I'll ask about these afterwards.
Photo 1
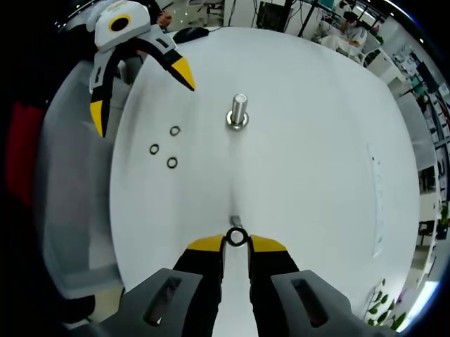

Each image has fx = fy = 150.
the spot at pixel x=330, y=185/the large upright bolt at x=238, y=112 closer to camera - the large upright bolt at x=238, y=112
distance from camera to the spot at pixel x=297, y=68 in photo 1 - 28.3 cm
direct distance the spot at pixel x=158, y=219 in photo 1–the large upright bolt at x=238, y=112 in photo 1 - 19.5 cm
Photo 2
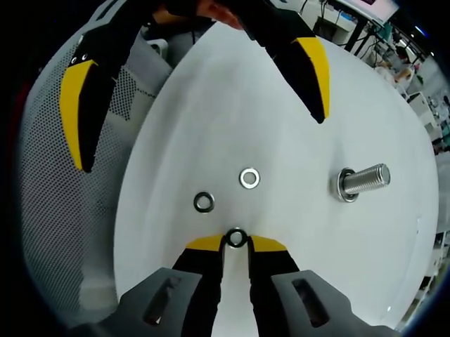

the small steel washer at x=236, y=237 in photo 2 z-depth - 12.1 cm
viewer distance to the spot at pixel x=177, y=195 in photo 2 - 13.0 cm
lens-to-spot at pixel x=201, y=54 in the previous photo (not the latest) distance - 27.6 cm
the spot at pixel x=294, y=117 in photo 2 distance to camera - 14.8 cm
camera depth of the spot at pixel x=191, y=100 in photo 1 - 24.4 cm
